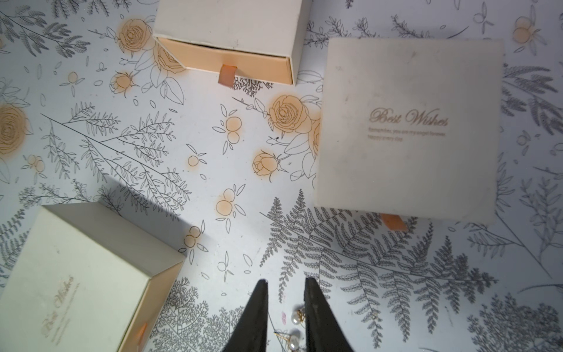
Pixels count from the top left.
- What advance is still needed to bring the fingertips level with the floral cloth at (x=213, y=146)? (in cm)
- 8.5 centimetres forward.
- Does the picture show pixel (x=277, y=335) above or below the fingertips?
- In the picture, pixel (x=277, y=335) is below the fingertips.
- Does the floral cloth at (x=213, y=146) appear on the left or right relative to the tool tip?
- Left, I think.
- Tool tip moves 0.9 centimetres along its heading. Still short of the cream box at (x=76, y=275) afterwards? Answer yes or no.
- yes
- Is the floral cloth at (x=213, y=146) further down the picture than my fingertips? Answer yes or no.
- No.
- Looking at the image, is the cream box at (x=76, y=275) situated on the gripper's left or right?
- Left, that's it.
